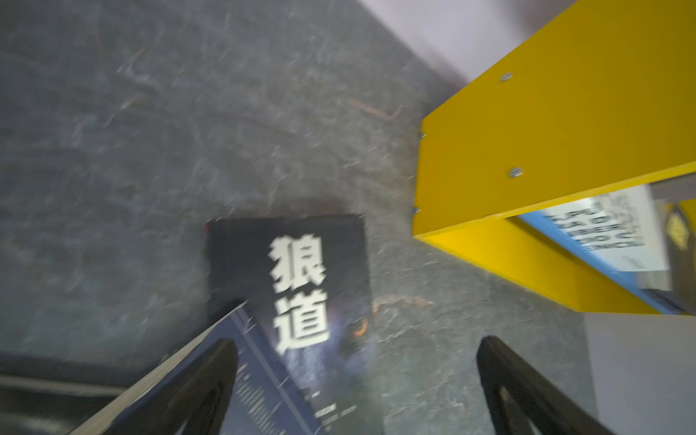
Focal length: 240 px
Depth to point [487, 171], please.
Somewhere near 27.2 cm.
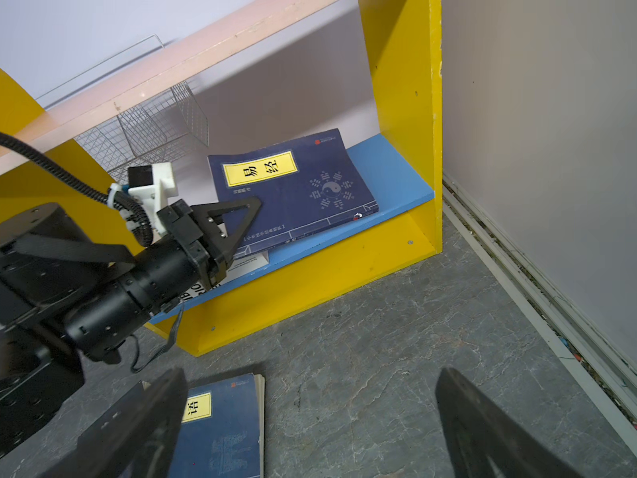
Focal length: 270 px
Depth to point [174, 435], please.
Somewhere near 8.9 cm.
